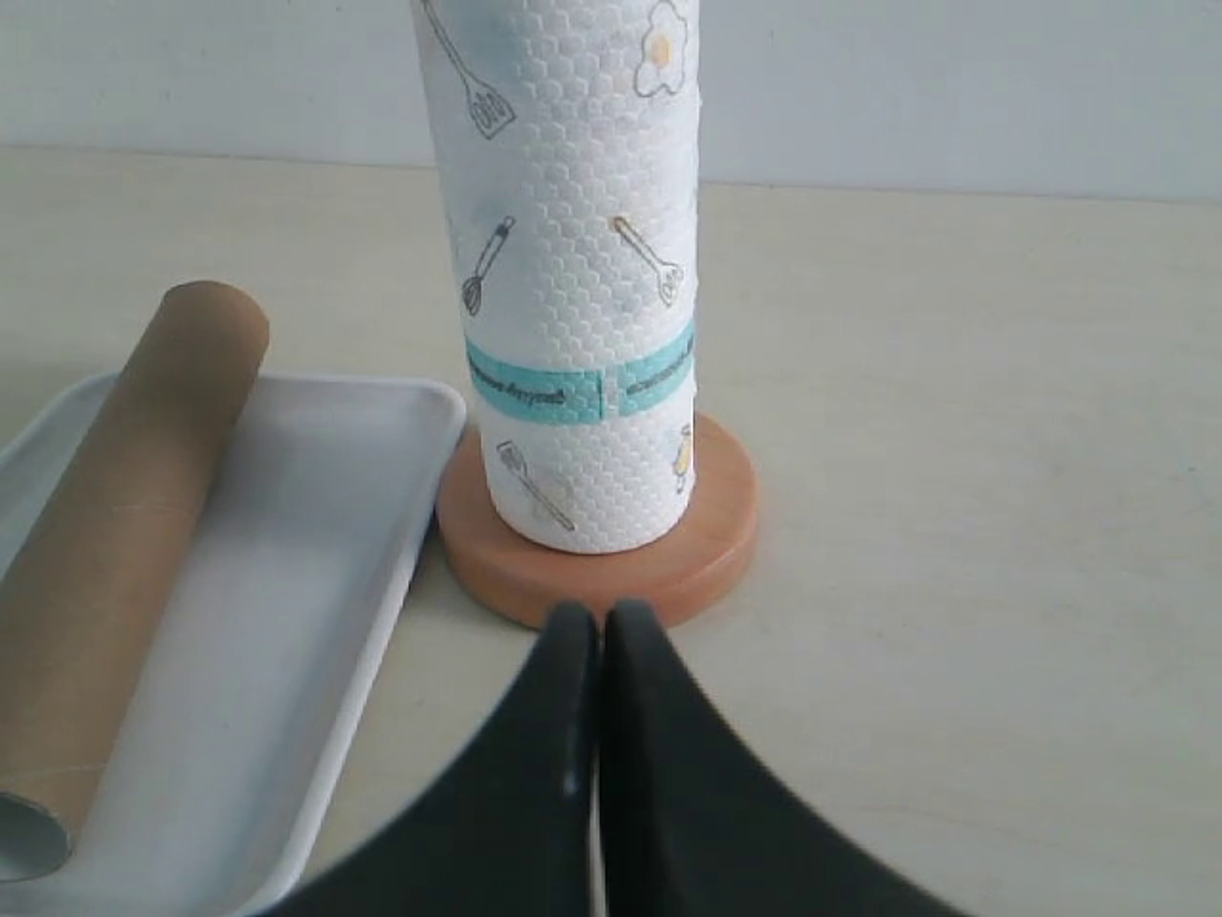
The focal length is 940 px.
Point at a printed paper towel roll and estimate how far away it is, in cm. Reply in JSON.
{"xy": [575, 266], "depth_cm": 25.2}
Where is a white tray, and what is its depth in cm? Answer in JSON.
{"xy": [308, 614], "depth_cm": 34.5}
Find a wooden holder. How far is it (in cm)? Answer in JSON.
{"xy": [596, 564], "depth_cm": 33.5}
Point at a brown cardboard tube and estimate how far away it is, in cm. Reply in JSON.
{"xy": [105, 526], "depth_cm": 31.4}
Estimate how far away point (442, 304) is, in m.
0.531
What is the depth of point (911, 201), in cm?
63.3
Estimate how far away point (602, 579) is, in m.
0.329
